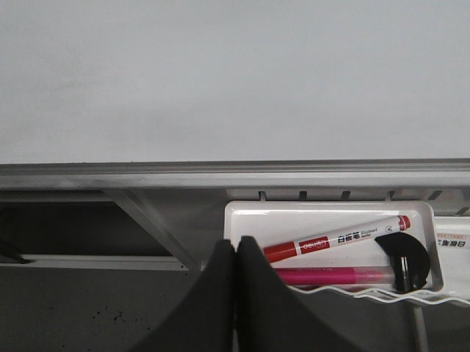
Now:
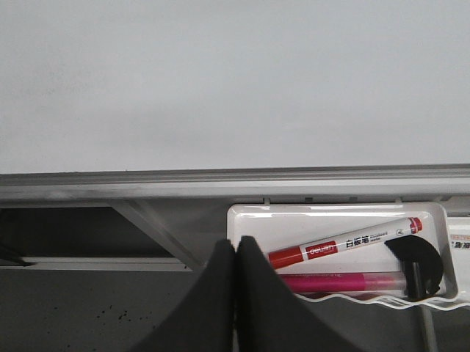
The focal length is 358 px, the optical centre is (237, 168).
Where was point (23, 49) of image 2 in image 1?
[39, 45]
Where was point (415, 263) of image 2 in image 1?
[403, 258]
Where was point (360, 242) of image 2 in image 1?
[352, 238]
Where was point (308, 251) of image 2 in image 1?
[301, 246]
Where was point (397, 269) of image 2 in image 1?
[386, 264]
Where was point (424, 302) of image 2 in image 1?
[411, 295]
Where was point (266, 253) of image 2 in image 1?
[262, 249]
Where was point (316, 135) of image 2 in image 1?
[309, 130]
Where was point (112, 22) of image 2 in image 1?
[124, 22]
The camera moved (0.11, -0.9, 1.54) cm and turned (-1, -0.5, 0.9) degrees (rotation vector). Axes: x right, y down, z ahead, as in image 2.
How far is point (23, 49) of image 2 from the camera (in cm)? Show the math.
Match in image 1: (39, 45)
Lens distortion: small
Without the rotation = (39, 45) rotated by (1, 0.5, -0.9) degrees = (40, 42)
Shift in x = 40 - 23 = 17 px
Pixels from centre = 40 - 237 = -197 px
Depth = (focal length * move right - pixels from centre * move ahead) / shift = (358 * 0.11 - (-197) * 1.54) / 17 = (39.38 - (-303.38)) / 17 = 342.76 / 17 = 20.2 cm
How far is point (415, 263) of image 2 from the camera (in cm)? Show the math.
Match in image 1: (403, 258)
Lens distortion: small
Without the rotation = (403, 258) rotated by (1, 0.5, -0.9) degrees = (407, 249)
Shift in y = 249 - 263 = -14 px
Pixels from centre = 249 - 168 = 81 px
Depth = (focal length * move down - pixels from centre * move ahead) / shift = (358 * (-0.9) - 81 * 1.54) / (-14) = (-322.2 - 124.74) / (-14) = -446.94 / (-14) = 31.9 cm
